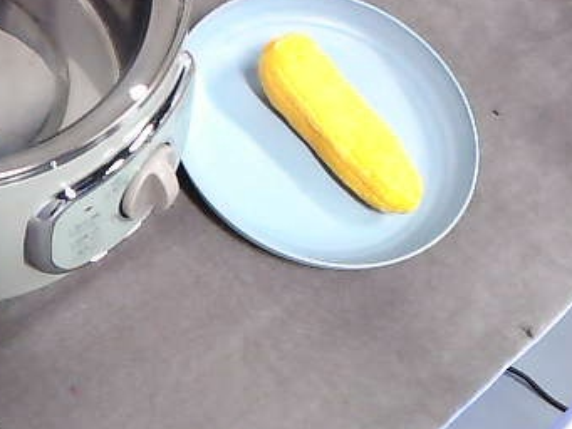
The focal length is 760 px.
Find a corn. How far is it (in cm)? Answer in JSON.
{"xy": [304, 82], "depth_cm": 46.0}
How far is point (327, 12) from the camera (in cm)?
50.9
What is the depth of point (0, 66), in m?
0.422
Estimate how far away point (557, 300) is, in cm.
47.7
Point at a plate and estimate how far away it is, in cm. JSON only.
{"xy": [252, 168], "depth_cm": 46.3}
